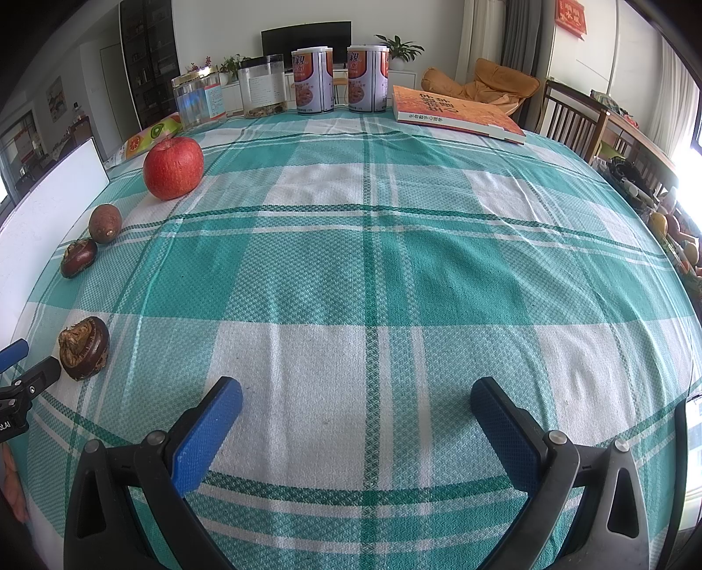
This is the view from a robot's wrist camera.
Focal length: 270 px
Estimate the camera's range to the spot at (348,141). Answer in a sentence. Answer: Along the camera's viewing axis, the spot at (348,141) is 26.9 cm out.
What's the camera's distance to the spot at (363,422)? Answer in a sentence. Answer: The photo places the spot at (363,422) at a depth of 10.2 cm.
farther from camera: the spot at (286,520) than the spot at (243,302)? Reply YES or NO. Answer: NO
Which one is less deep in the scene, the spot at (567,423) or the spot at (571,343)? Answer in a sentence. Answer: Of the spot at (567,423) and the spot at (571,343), the lower depth value goes to the spot at (567,423).
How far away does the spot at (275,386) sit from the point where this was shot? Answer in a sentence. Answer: The distance between the lens and the spot at (275,386) is 11.0 cm.
